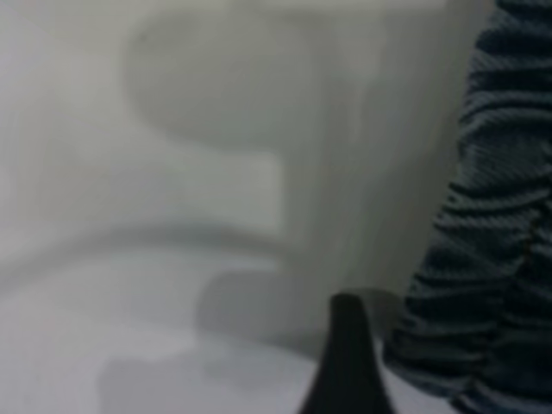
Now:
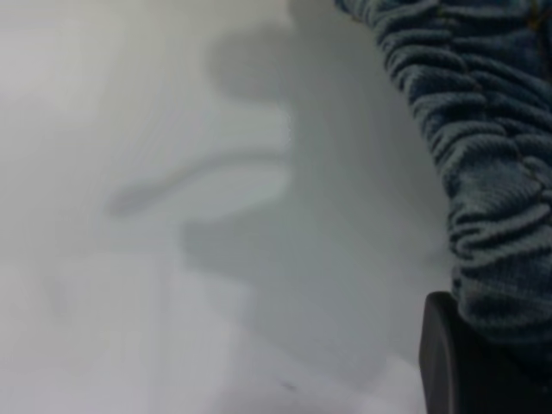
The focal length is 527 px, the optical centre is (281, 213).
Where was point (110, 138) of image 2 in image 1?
out of view
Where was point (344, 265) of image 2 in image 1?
out of view
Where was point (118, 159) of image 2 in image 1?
out of view
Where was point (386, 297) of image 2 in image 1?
out of view
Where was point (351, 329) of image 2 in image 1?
out of view
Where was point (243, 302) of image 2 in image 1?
out of view
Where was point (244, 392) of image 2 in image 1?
out of view
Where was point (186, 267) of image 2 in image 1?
out of view
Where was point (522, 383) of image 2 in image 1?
on the gripper
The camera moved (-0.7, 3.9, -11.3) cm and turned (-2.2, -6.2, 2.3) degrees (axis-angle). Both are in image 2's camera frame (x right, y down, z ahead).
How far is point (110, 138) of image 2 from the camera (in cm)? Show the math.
Same point in image 1: out of view, so can't triangulate
Estimated depth ~ 20.3 cm
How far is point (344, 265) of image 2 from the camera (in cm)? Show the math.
Same point in image 1: out of view, so can't triangulate
Estimated depth ~ 21.3 cm
